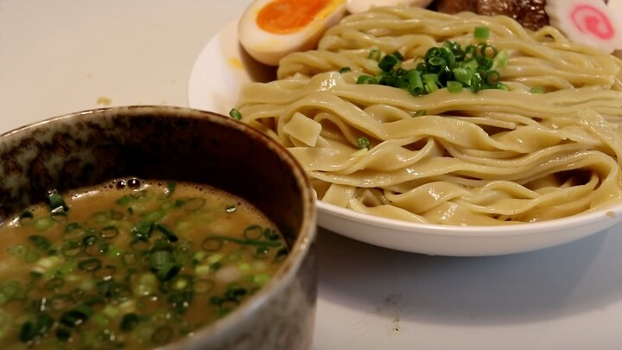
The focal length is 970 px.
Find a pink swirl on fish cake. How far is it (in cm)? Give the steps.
Pixel: (592, 22)
Edge pixels: (572, 9), (614, 35)
Size in pixels = √((614 - 572)² + (35 - 9)²) = 49 px
Actual size ≈ 2.4 cm
Distance from the camera = focal length × actual size / size in pixels = 970 × 2.4 / 49 = 47.5 cm
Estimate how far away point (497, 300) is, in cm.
36.8
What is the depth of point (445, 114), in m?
0.404
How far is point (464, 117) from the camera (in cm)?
40.4
